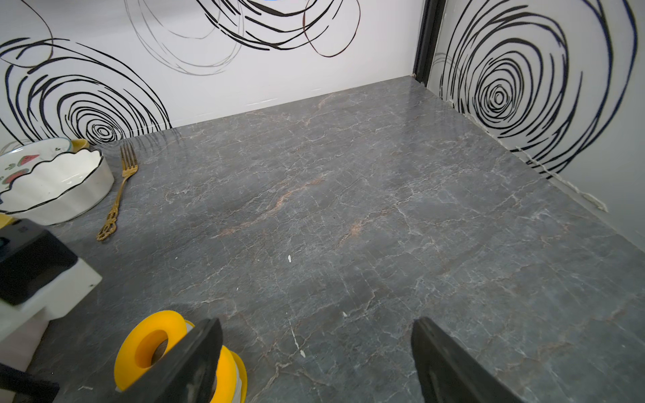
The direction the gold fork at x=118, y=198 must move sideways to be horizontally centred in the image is right.
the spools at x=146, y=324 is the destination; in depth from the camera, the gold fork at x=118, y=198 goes closer
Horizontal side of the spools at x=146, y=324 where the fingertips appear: right
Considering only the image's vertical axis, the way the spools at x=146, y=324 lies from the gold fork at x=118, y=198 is down.
